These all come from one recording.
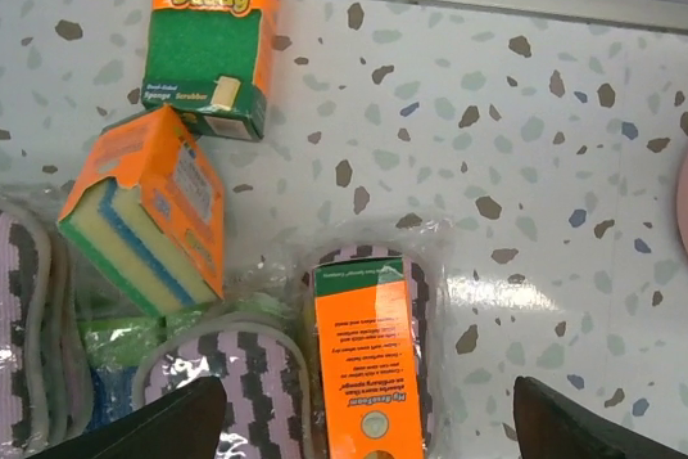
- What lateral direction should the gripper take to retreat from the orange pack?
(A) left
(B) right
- (B) right
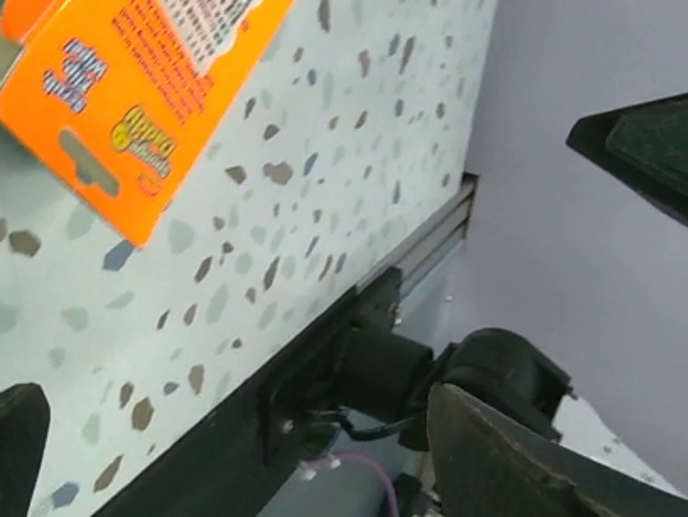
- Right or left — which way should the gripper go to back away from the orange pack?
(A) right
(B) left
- (A) right
